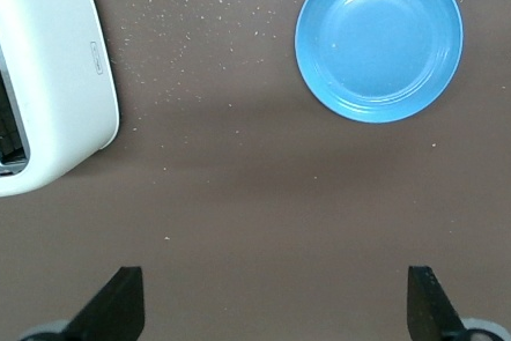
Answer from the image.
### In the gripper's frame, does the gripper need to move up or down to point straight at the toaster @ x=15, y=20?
up

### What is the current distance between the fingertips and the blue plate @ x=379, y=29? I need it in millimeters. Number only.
419

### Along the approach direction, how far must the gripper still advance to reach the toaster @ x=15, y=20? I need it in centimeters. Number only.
23.1

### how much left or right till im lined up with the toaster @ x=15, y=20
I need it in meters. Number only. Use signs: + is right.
-0.241

